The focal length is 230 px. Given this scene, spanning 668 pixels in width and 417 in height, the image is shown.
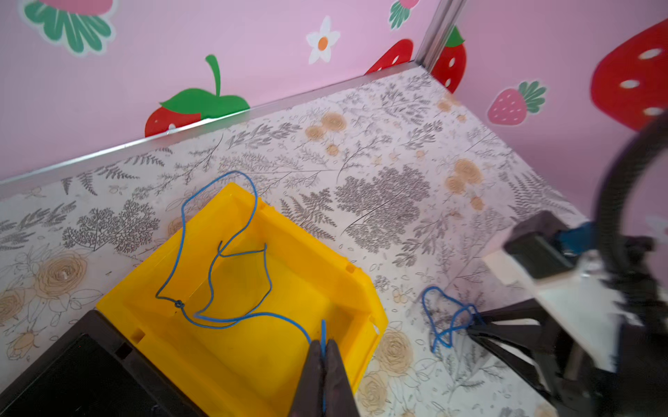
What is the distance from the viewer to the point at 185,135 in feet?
1.05

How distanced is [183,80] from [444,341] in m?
0.42

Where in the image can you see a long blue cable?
(178, 304)

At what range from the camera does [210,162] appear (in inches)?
11.80

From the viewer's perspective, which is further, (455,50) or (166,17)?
(455,50)

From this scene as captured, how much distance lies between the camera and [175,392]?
0.443 feet

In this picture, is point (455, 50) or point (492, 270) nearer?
point (492, 270)

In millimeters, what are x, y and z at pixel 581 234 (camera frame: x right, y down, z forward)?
(159, 9, 144)

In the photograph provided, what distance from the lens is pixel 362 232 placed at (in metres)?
0.29

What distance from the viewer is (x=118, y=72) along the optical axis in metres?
0.26

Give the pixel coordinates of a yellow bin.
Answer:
(253, 360)

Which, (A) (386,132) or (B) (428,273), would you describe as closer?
(B) (428,273)

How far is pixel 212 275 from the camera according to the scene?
0.23 m

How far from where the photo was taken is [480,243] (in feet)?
1.01

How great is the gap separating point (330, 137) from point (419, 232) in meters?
0.18

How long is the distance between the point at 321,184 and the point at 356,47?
264mm

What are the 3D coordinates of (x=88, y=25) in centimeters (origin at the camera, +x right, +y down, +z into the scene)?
(-22.1, -17.1, 21.9)

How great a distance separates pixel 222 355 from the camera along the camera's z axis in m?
0.21
